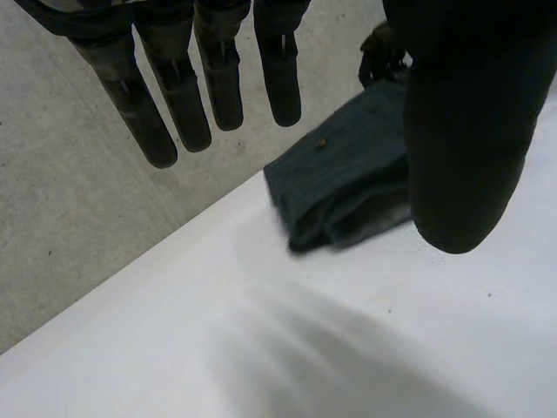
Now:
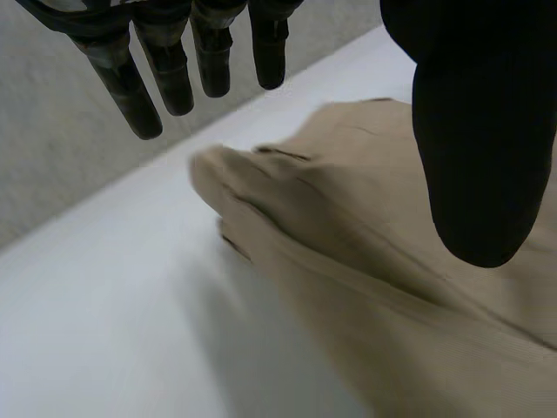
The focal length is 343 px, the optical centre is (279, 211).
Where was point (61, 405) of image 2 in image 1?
out of view
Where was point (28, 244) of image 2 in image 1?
[25, 348]
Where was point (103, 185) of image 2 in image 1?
[97, 282]
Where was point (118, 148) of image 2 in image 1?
[111, 247]
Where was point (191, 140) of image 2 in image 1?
[178, 233]
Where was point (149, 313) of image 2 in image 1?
out of view
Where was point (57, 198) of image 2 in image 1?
[54, 299]
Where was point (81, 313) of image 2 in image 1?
out of view
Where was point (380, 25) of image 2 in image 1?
hidden
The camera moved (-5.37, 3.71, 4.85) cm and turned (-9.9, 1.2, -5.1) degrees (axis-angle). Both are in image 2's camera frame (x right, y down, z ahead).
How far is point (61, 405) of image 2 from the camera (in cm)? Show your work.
Same point in image 1: out of view, so can't triangulate
Estimated depth ≈ 20.1 cm
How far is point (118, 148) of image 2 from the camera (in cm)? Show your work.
Same point in image 1: (111, 247)
Lens distortion: small
Without the rotation = (111, 247) rotated by (9.9, -1.2, 5.1) degrees = (102, 172)
Disparity in y = 172 − 148 = 24 px
Pixels from centre = 172 − 211 = -39 px
Depth = (focal length × move down − pixels from centre × move ahead) ÷ disparity = (343 × 3.71 − (-39) × 4.85) ÷ 24 = (1272.53 − (-189.15)) ÷ 24 = 1461.68 ÷ 24 = 60.9 cm
